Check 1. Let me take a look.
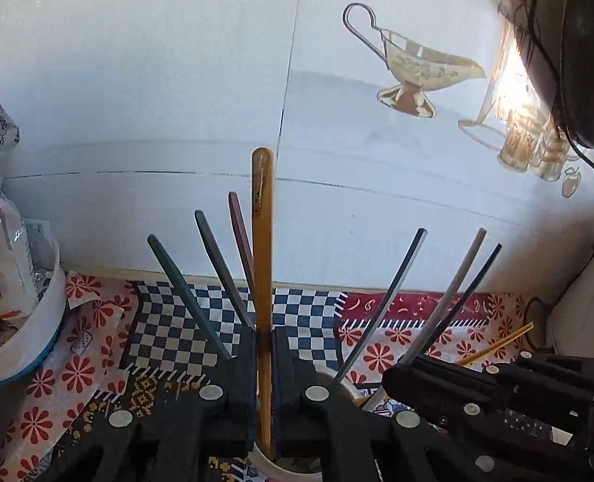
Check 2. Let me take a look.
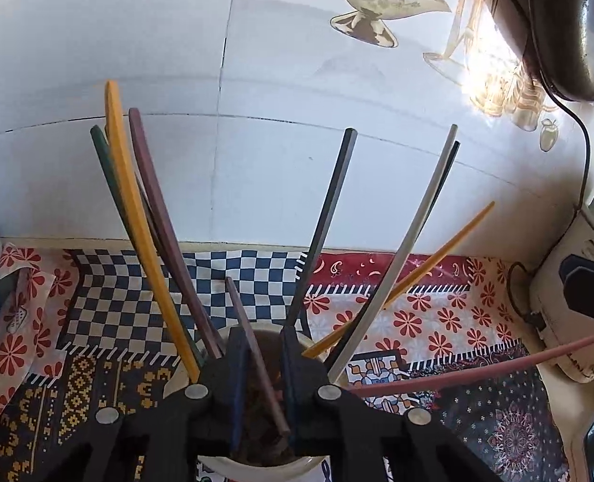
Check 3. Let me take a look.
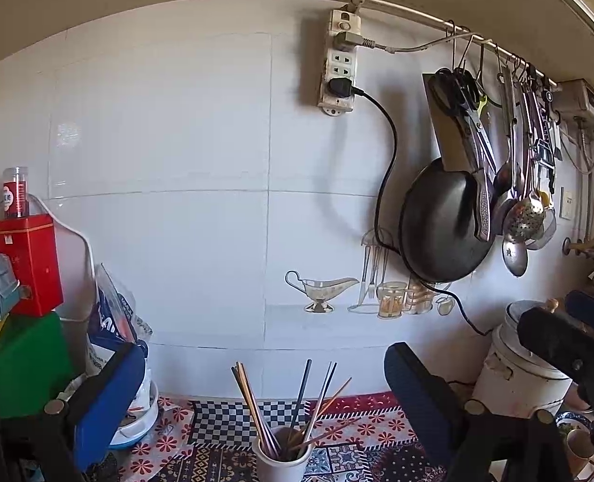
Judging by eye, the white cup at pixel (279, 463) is 33.9 cm from the camera.
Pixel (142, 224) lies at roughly 45.7 cm from the camera.
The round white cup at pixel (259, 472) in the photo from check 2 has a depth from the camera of 10.1 cm.
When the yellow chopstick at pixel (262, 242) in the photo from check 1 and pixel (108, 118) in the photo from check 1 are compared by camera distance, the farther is pixel (108, 118) in the photo from check 1.
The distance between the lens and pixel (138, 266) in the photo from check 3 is 46.9 cm.
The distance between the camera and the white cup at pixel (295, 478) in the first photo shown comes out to 13.7 cm.
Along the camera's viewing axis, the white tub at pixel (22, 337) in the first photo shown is 15.1 cm out.
